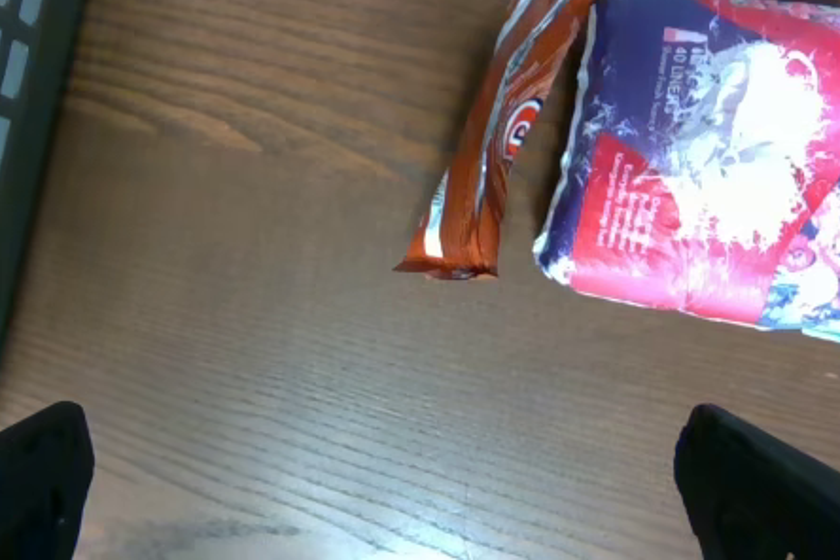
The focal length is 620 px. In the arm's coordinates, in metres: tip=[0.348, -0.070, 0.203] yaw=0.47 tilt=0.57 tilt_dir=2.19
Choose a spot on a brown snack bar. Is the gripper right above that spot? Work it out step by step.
Brown snack bar: at (507, 118)
Where the gripper would land: (418, 335)
Offset right in the image ≈ 0.042 m
Offset up in the image ≈ 0.103 m
Image right, in the arm's axes = (cos(yaw), sin(yaw)) = (cos(0.47), sin(0.47)) = (0.892, 0.453)
Image up, in the arm's axes = (-sin(yaw), cos(yaw)) = (-0.453, 0.892)
Move = offset right × image right + offset up × image up = 0.042 × (0.892, 0.453) + 0.103 × (-0.453, 0.892) = (-0.009, 0.111) m
Target = tip + move = (0.348, -0.070) + (-0.009, 0.111) = (0.339, 0.041) m
Length of the move = √((-0.009)² + 0.111²) = 0.111 m
Lined up (within 0.02 m)? 0.111 ≥ 0.02, so no
